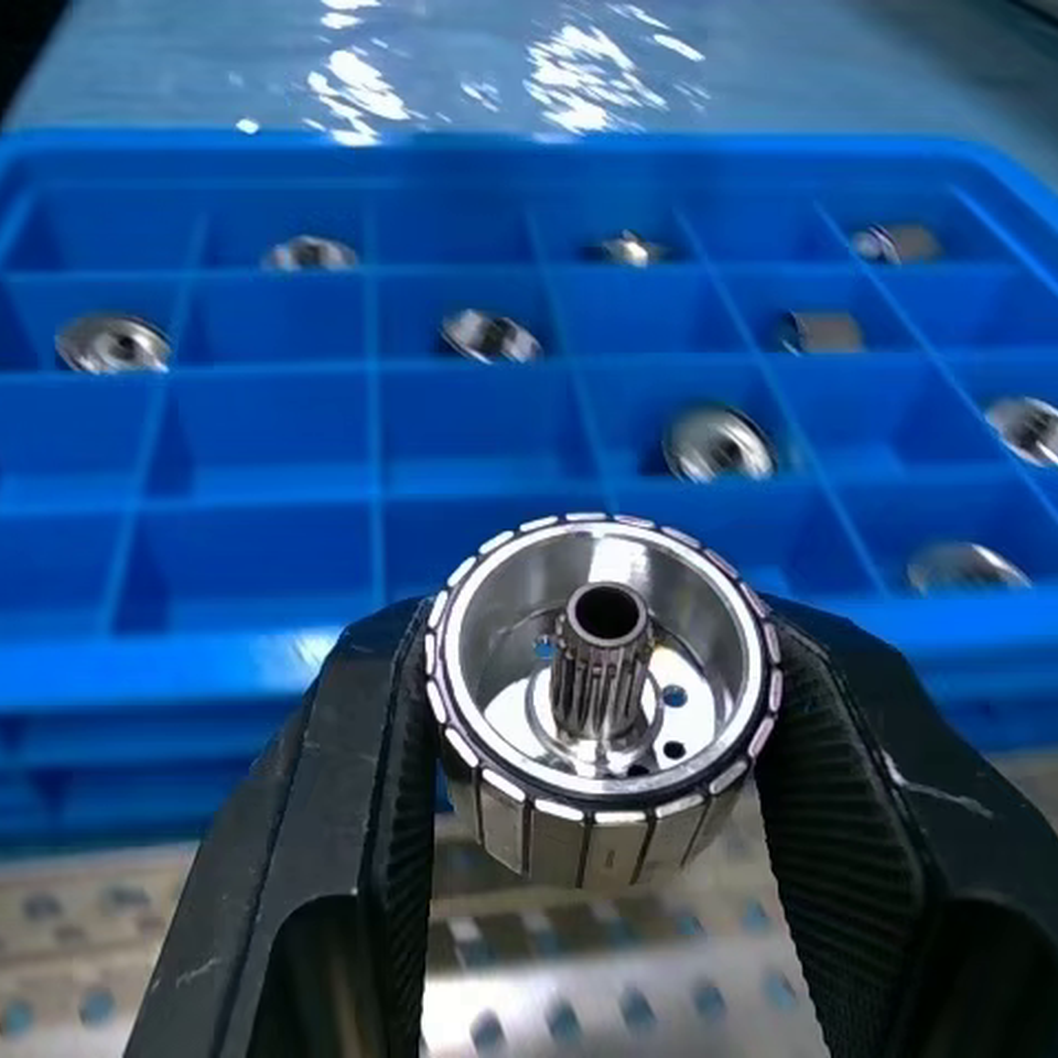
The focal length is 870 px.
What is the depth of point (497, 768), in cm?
7.7
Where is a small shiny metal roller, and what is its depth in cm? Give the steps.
Position in the image: (102, 342)
Opposite edges: (56, 344), (168, 344)
Span in the image = 168 - 56 = 112 px
Real span: about 3.0 cm
Depth = focal length * real span / span in the image = 870 * 3.0 / 112 = 23.3 cm
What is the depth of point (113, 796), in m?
0.161
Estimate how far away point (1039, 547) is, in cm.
21.3
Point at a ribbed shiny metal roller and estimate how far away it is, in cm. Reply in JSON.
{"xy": [607, 660], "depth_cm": 7.9}
